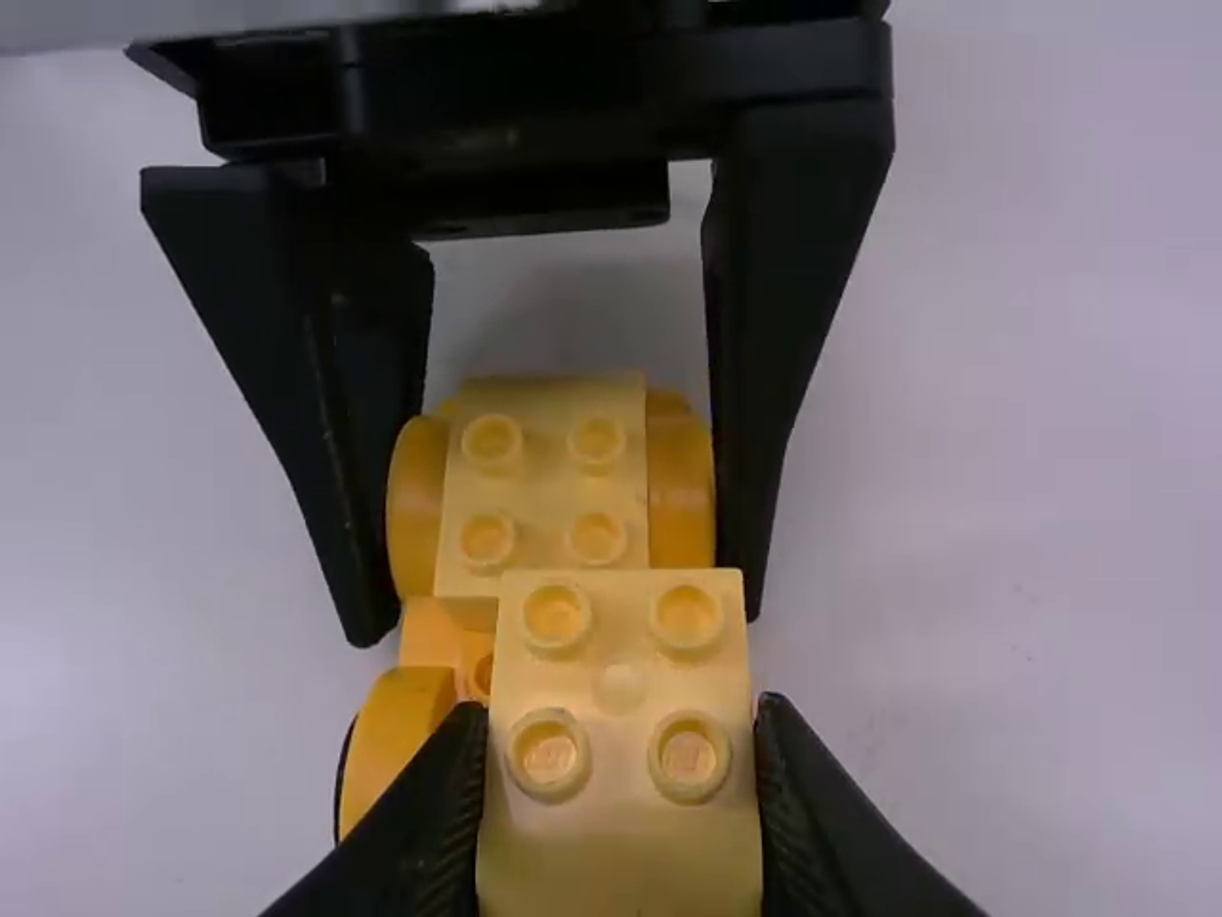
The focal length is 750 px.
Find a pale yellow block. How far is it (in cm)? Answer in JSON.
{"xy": [545, 459], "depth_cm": 11.3}
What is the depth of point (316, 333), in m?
0.11
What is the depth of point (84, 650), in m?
0.15
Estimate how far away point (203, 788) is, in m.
0.14
